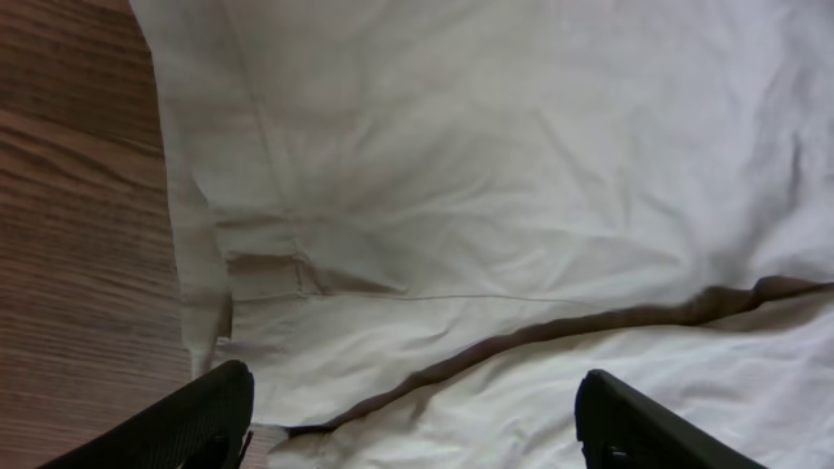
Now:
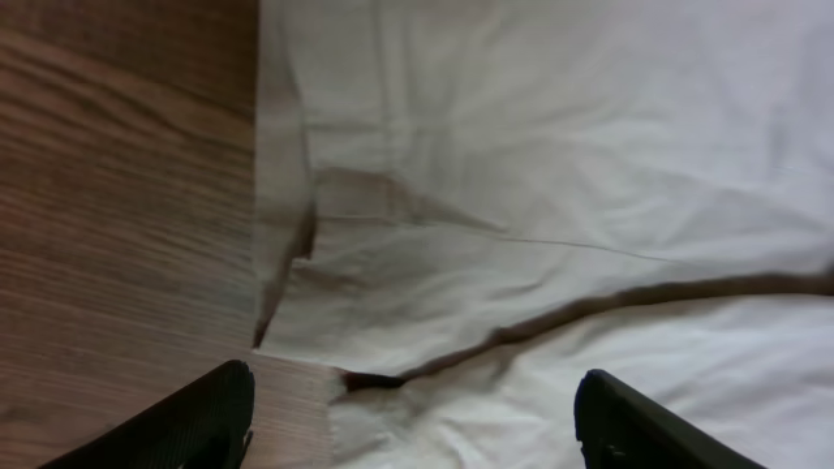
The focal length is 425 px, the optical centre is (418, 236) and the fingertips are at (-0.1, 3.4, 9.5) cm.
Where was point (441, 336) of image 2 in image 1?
[363, 386]
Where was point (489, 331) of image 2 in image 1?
[407, 376]
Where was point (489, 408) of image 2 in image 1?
[411, 445]
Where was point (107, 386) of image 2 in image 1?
[54, 428]
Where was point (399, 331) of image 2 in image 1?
[324, 387]
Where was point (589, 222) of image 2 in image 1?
[480, 276]
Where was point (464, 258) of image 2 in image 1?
[373, 318]
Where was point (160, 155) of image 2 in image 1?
[110, 204]
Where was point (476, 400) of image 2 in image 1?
[398, 439]
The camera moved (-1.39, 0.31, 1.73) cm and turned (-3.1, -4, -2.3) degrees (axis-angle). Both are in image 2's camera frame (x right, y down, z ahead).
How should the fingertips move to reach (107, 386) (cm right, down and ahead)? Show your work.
In image 1: (54, 428)
Lens distortion: small
Without the rotation = (54, 428) rotated by (3.1, 4, 2.3) degrees = (103, 379)
Parallax in y = 379 − 386 = -7 px, too small to triangulate
Estimated depth ≈ 18.6 cm
Right of the camera ≈ -13.8 cm
Down from the camera ≈ 6.7 cm
From the fingertips = (right, down, depth) − fingertips = (-13.8, 6.7, 18.6) − (-0.1, 3.4, 9.5) = (-13.7, 3.3, 9.1) cm
Is that point where the fingertips would close? no
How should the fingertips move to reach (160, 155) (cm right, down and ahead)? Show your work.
In image 1: (110, 204)
Lens distortion: small
Without the rotation = (110, 204) rotated by (3.1, 4, 2.3) degrees = (153, 171)
Parallax in y = 171 − 155 = 16 px
Pixels from centre = 171 − 236 = -65 px
Depth = (focal length × move down − pixels from centre × move ahead) ÷ parallax = (425 × 0.31 − (-65) × 1.73) ÷ 16 = (131.75 − (-112.45)) ÷ 16 = 244.2 ÷ 16 = 15.3 cm
Right of the camera = (x − centre x) × depth ÷ focal length = (160 − 418) × 15.3 ÷ 425 = -9.3 cm
Down from the camera = (y − centre y) × depth ÷ focal length = (155 − 236) × 15.3 ÷ 425 = -2.9 cm
From the fingertips = (right, down, depth) − fingertips = (-9.3, -2.9, 15.3) − (-0.1, 3.4, 9.5) = (-9.2, -6.3, 5.8) cm
Is that point where the fingertips would close? no
